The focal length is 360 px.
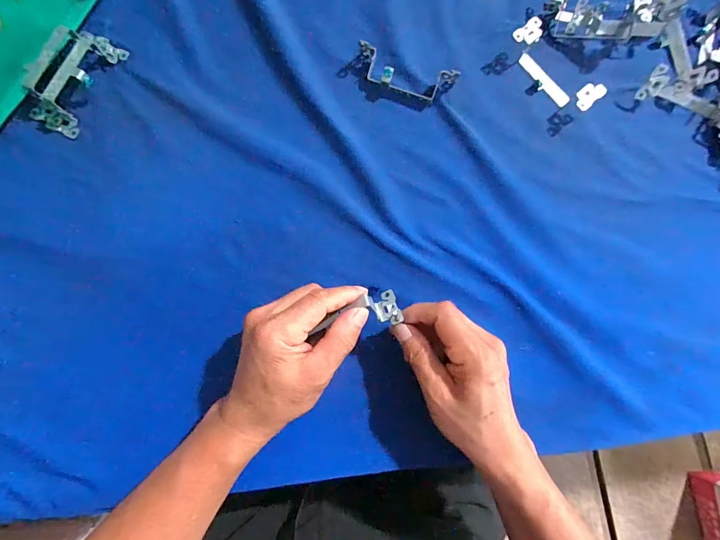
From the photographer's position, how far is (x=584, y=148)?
0.370 m

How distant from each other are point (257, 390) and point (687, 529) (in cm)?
121.1

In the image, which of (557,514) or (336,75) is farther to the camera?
(336,75)

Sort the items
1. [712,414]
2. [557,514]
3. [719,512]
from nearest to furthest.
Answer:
[557,514] < [712,414] < [719,512]

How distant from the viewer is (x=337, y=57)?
0.374 meters

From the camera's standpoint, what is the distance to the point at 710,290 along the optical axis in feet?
1.137

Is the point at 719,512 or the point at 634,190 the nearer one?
the point at 634,190

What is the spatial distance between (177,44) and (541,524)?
0.541 metres

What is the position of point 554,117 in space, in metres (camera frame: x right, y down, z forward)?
(0.203, -0.159, 0.376)

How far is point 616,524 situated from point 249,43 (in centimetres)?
123.2

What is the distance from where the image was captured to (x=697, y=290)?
0.348 meters

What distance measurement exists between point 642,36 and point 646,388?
362mm

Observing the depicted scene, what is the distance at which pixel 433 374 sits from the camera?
0.913 ft

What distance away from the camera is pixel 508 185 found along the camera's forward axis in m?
0.360

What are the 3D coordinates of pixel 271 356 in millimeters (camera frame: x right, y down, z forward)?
(-61, 60, 248)

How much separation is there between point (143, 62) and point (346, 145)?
225 mm

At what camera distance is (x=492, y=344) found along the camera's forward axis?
273mm

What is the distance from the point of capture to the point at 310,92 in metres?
0.367

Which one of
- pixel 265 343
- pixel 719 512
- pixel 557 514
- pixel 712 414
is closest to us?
pixel 265 343

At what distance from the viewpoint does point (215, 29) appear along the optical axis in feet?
1.232

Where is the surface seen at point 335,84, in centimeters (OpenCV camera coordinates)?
(-2.6, -19.0, 37.0)

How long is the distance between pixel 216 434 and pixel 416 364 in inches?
6.19

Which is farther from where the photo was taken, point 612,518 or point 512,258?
point 612,518
